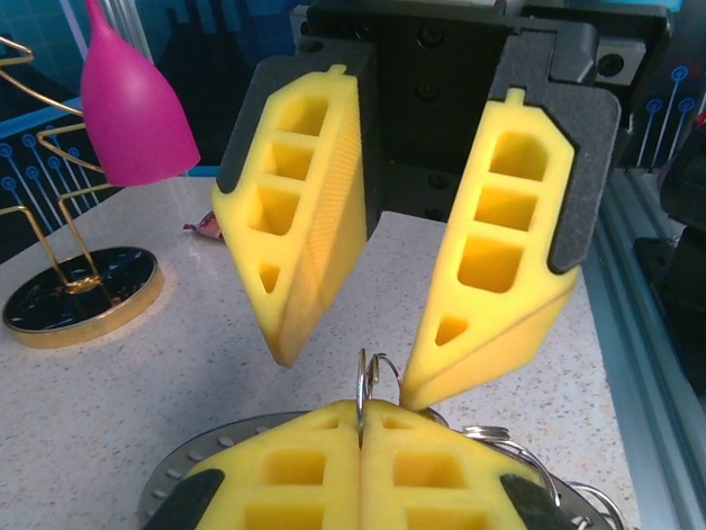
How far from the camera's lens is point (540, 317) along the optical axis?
0.082 meters

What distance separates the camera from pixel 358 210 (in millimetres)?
126

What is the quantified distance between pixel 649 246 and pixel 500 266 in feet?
1.510

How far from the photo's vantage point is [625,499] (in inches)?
9.96

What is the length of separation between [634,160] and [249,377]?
1.960ft

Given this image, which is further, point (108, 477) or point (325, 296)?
point (108, 477)

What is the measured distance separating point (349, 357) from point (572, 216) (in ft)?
1.006

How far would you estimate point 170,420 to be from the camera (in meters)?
0.336

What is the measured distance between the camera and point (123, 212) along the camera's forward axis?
26.34 inches

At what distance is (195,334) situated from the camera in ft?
1.368

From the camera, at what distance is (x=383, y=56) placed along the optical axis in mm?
116

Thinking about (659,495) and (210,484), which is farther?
(659,495)

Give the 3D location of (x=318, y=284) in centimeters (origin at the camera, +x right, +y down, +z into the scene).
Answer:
(-0.8, 0.5, 10.4)

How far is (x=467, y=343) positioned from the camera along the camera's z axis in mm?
79

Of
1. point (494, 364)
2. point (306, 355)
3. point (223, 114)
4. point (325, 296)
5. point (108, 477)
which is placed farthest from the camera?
point (223, 114)

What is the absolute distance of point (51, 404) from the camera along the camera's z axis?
36.1cm

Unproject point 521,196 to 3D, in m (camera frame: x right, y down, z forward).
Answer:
(0.033, -0.013, 0.085)

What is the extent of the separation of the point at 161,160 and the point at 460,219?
0.343 m

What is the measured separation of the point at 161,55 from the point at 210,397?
628 millimetres

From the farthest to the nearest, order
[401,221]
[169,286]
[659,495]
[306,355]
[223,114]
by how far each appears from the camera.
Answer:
[223,114] → [401,221] → [169,286] → [306,355] → [659,495]

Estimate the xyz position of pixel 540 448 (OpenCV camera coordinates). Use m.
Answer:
(0.123, 0.121, 0.285)

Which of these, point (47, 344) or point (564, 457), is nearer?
point (564, 457)

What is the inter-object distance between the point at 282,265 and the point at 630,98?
9.9 cm
